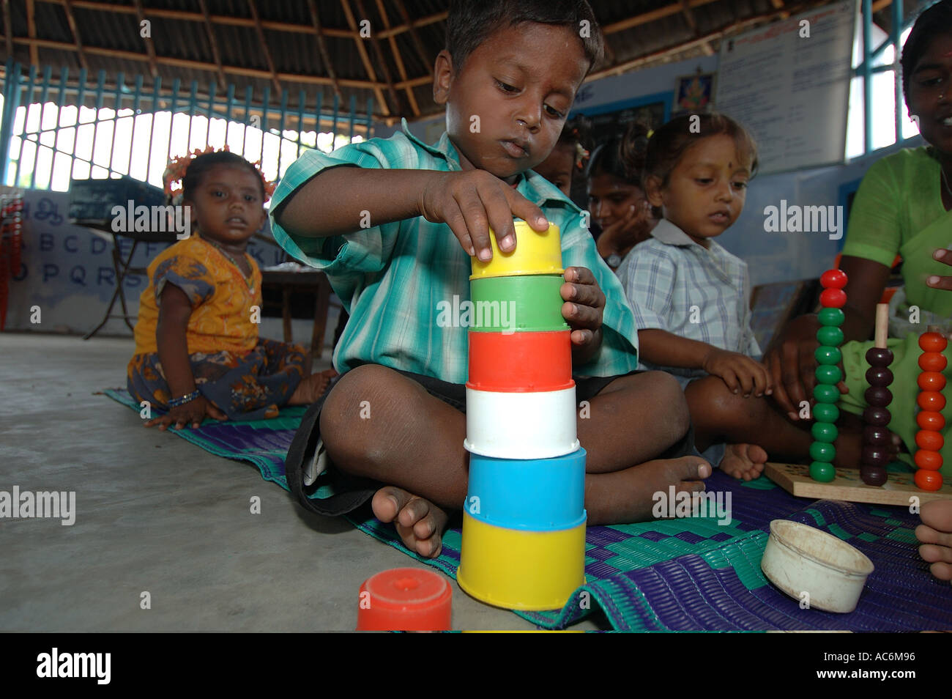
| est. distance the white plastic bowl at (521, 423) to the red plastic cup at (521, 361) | 43 millimetres. |
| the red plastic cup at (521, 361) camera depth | 533 millimetres. |
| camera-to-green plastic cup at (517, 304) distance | 536 millimetres. |
